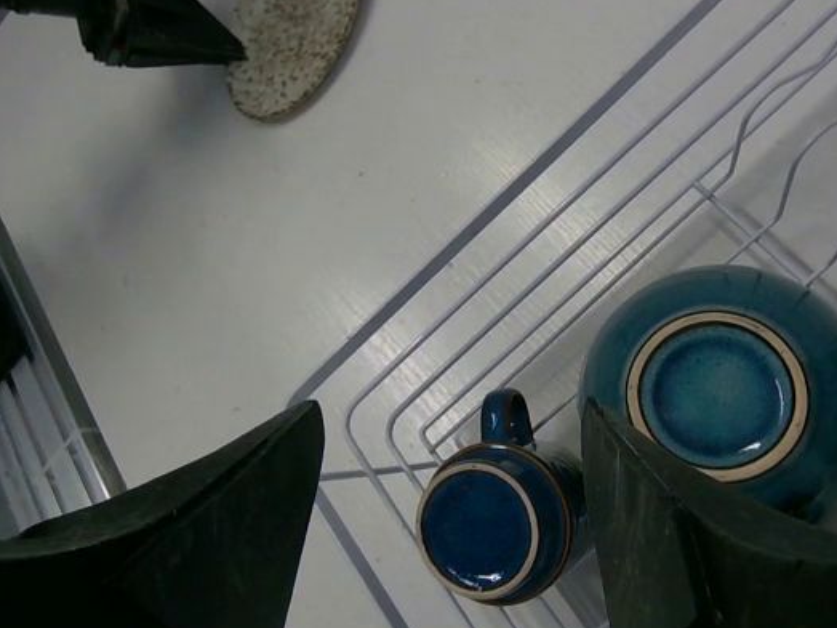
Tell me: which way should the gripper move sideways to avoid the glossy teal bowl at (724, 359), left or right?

left

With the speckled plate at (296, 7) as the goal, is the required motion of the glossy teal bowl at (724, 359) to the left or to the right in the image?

left

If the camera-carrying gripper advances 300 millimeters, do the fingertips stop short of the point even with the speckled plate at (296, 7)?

yes

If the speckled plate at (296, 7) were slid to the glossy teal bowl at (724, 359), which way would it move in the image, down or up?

down

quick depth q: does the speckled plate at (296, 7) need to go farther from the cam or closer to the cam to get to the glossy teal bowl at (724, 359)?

closer

